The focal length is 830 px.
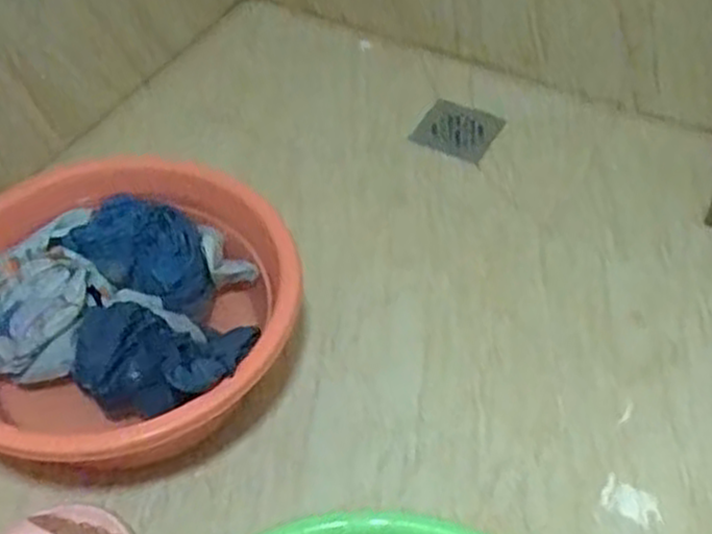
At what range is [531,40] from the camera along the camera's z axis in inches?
43.51

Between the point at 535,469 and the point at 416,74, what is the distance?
0.612 meters

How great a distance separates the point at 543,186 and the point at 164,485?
1.806ft

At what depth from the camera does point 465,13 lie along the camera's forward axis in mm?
1131

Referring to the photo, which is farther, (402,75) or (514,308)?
(402,75)

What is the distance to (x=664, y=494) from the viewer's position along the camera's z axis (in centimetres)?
73.7

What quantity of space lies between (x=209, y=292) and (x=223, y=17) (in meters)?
0.563

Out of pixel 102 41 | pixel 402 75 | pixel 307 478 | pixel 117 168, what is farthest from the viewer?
pixel 402 75

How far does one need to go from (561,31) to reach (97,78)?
0.609 metres

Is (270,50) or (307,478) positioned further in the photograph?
(270,50)

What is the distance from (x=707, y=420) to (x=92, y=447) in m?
0.550

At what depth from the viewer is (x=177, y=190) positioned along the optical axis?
848 millimetres

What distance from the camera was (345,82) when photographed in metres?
1.188

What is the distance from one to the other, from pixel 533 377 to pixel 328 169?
42.2 centimetres

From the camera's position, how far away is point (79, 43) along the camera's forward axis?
39.96 inches

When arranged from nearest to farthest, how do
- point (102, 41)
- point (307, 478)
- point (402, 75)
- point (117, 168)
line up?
point (307, 478) < point (117, 168) < point (102, 41) < point (402, 75)

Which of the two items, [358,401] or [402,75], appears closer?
[358,401]

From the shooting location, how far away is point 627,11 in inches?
39.35

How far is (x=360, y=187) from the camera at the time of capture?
1.067 m

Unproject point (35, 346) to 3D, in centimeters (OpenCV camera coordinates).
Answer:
(-28.8, 7.2, 73.9)

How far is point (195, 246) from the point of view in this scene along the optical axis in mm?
832

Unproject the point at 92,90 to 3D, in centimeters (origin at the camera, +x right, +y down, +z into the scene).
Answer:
(-35.2, -23.6, 109.8)

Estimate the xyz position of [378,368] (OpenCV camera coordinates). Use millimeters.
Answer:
(23, 103, 839)
